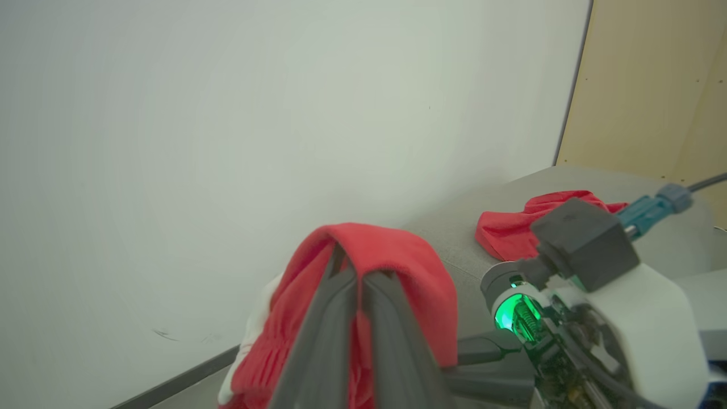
Between the spot at x=468, y=159 and the spot at x=334, y=18, the one that comes first in depth is the spot at x=334, y=18.
The depth of the spot at x=203, y=112 is 508 mm.
Relative to the camera, the spot at x=144, y=250 sits at a depth of 507 mm.
How much farther the spot at x=544, y=49 is than the spot at x=137, y=248 from the camera: 712 mm.
The distance from the camera to the spot at x=428, y=217 is 686 mm.
